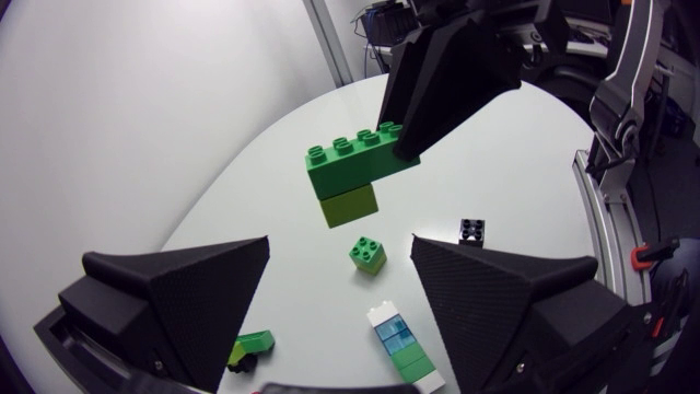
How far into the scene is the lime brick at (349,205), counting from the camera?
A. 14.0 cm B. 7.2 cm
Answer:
A
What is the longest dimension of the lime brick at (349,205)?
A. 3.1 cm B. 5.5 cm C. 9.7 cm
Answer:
A
